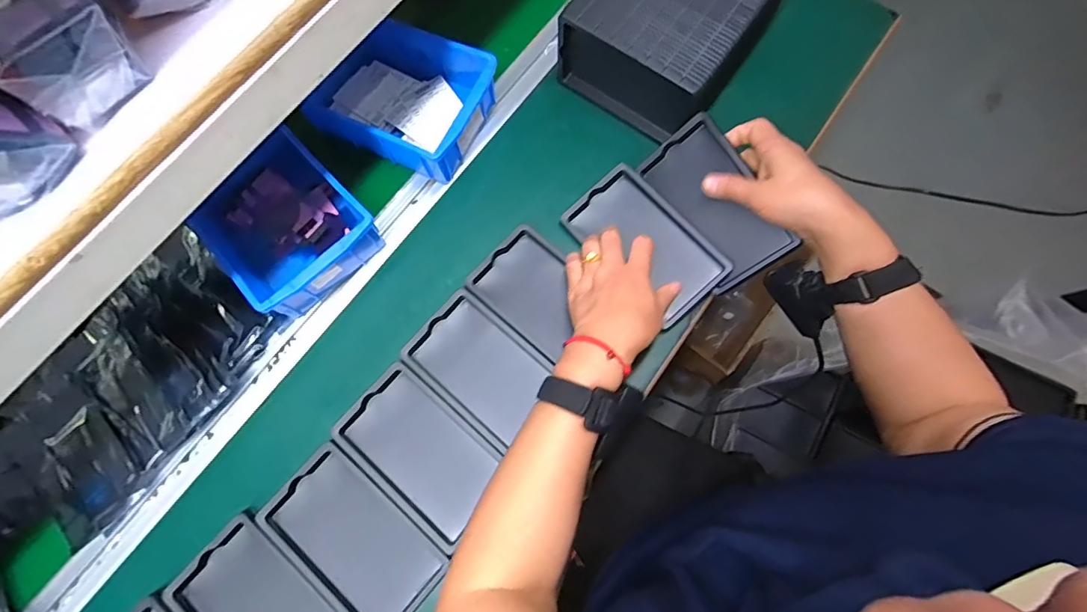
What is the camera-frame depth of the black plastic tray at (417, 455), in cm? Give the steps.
Opposite edges: (364, 396), (475, 505)
Physical span across the line of sight ≈ 14.8 cm
Span in pixels = √((475 − 364)² + (505 − 396)²) = 156 px
Focal length ≈ 480 px
Distance from the camera = focal length × physical span ÷ span in pixels = 480 × 14.8 ÷ 156 = 45.5 cm
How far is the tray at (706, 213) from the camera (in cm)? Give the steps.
Opposite edges: (672, 135), (759, 270)
Physical span across the line of sight ≈ 16.0 cm
Span in pixels = √((759 − 672)² + (270 − 135)²) = 161 px
Distance from the camera = focal length × physical span ÷ span in pixels = 480 × 16.0 ÷ 161 = 47.7 cm
